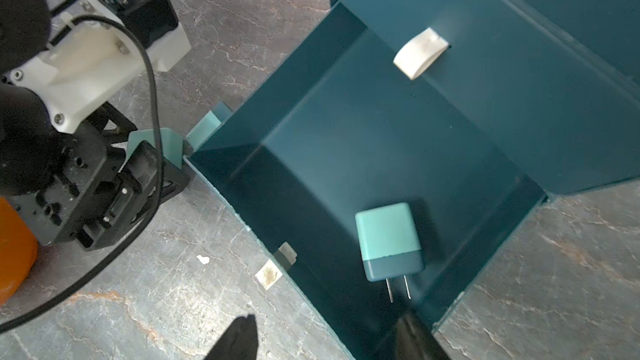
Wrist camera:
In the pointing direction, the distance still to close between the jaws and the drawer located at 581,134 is 4.6 centimeters.
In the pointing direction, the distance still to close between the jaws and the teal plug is 9.9 centimeters.
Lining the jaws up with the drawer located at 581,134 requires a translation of 10.0 centimeters right and 4.7 centimeters up.
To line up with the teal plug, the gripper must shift right.
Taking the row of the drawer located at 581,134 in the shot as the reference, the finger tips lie below it.
